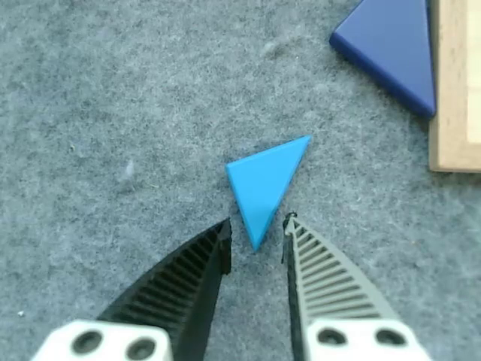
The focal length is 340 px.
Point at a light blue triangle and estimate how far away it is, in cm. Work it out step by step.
Pixel: (264, 183)
Opposite edges: (226, 166), (284, 193)
Apparent span = √((284 - 226)² + (193 - 166)²) = 64 px
True span ≈ 2.4 cm
Distance = focal length × true span / apparent span = 340 × 2.4 / 64 = 12.8 cm
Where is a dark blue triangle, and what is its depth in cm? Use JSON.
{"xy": [394, 44], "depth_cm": 12.4}
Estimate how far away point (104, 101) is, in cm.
14.8
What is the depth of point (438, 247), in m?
0.124
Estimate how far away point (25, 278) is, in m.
0.147
